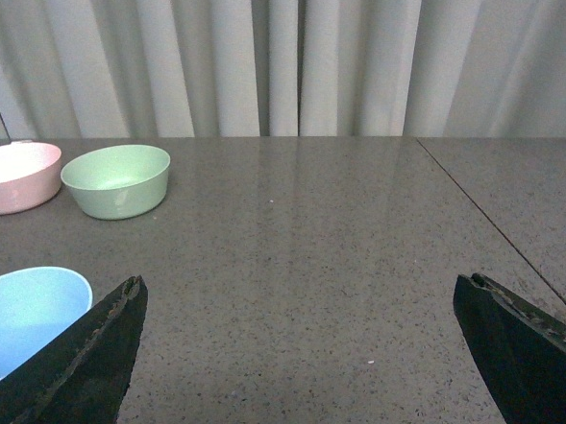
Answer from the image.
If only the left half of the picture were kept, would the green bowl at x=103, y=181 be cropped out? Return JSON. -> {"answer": "no"}
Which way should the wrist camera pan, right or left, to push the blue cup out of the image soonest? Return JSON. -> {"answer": "right"}
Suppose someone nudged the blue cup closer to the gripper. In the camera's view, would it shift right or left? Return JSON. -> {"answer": "right"}
